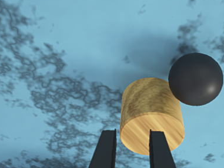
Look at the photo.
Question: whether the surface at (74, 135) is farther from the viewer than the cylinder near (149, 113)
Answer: yes

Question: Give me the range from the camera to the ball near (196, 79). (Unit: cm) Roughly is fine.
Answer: 17 cm

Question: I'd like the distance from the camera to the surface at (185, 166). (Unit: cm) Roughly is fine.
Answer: 29 cm

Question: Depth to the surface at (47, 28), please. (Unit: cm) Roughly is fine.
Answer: 20 cm

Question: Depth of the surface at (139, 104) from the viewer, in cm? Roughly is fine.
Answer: 20 cm

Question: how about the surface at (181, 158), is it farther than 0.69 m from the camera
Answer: no

